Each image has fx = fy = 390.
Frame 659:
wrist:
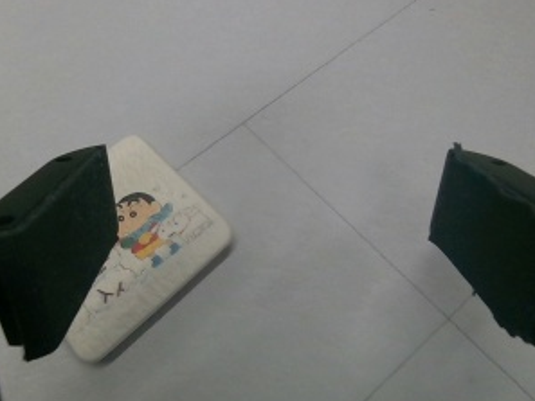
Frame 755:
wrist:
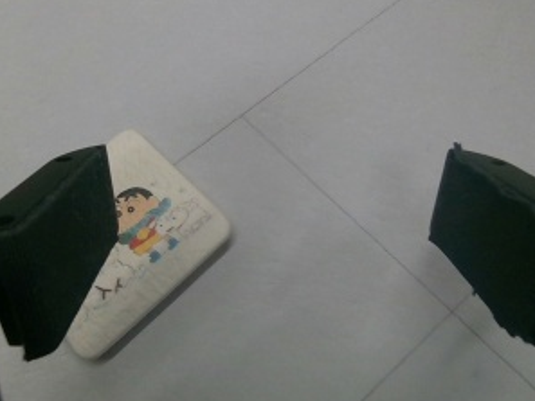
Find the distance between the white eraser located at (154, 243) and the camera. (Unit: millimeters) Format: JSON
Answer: {"result_mm": 118}
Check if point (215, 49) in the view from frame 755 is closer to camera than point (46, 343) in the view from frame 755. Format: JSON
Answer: {"result": false}
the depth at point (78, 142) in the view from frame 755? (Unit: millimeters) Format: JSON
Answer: {"result_mm": 145}
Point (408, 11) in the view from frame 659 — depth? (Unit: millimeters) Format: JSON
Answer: {"result_mm": 165}
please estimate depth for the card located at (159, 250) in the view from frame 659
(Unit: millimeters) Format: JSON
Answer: {"result_mm": 119}
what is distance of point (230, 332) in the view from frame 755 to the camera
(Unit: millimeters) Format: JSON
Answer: {"result_mm": 111}
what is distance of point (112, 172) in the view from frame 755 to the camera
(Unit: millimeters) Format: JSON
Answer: {"result_mm": 130}
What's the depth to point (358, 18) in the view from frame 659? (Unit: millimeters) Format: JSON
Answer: {"result_mm": 165}
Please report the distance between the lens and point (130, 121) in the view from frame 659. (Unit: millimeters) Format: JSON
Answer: {"result_mm": 150}
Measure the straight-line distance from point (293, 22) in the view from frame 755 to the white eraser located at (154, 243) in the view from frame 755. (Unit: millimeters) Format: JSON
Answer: {"result_mm": 106}
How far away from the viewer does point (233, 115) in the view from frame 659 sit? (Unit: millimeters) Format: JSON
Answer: {"result_mm": 148}
